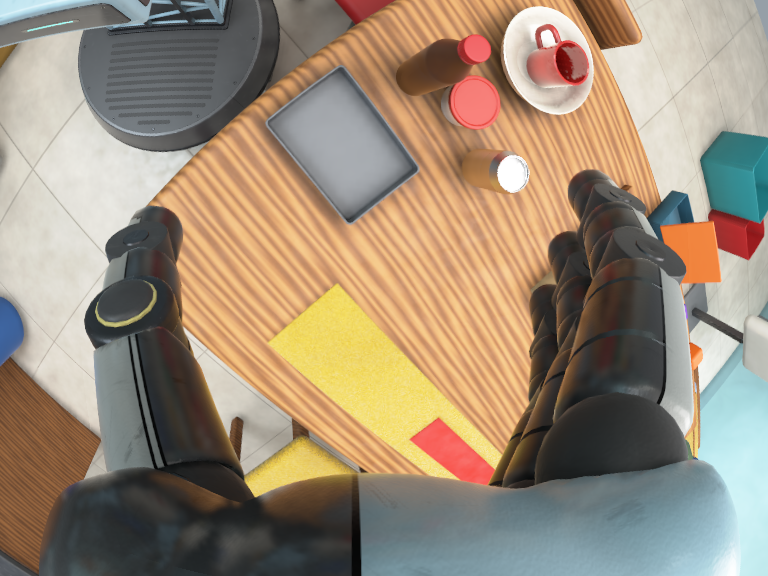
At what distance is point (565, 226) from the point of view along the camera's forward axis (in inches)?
27.50

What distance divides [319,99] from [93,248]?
115.9 cm

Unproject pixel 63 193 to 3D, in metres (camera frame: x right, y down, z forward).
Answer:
(-1.160, -0.342, 1.043)

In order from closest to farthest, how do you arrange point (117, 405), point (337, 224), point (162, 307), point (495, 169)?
point (117, 405) < point (162, 307) < point (495, 169) < point (337, 224)

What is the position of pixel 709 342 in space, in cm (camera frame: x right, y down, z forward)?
(256.0, 42.9, 228.6)

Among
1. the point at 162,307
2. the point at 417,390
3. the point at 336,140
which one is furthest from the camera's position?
the point at 417,390

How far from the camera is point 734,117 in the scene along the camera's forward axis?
5.325 ft

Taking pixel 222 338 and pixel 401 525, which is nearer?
pixel 401 525

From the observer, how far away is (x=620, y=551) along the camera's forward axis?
27 mm

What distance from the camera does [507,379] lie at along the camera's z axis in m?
0.799

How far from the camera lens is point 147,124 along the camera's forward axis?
0.819m

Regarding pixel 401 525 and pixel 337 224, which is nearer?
pixel 401 525

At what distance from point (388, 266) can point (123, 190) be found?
1.067 meters

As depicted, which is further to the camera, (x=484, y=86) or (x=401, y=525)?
(x=484, y=86)

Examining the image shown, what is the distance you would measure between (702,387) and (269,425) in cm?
341.0

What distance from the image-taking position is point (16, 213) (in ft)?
3.280

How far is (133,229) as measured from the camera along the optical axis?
126 millimetres

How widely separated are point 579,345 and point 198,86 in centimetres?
104.9

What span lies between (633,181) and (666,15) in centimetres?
163.6

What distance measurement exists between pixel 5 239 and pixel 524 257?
70.87 inches

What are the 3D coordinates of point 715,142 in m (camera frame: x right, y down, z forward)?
(1.986, -0.872, 1.614)

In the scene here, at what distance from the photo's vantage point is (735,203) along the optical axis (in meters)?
1.561

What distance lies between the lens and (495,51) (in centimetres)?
55.0
